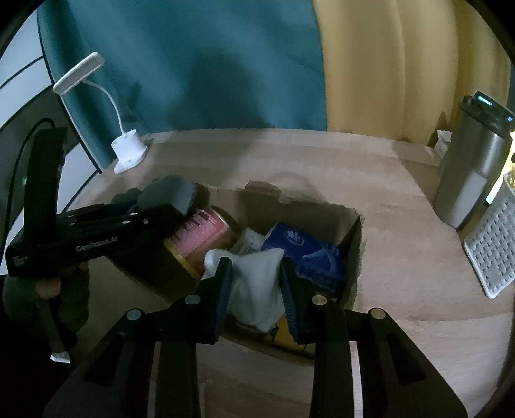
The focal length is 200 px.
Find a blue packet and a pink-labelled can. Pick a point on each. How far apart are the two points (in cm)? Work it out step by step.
Blue packet: pixel (319, 261), depth ≈ 14.9 cm
Pink-labelled can: pixel (206, 231), depth ≈ 18.6 cm
Difference in the image plane ≈ 10.0 cm
Depth difference = 18.6 − 14.9 = 3.7 cm
Straight-line distance = √(difference in the image plane² + depth difference²) = √(10.0² + 3.7²) = 10.7 cm
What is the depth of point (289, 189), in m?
0.283
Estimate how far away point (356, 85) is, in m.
0.271
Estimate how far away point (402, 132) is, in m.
0.303
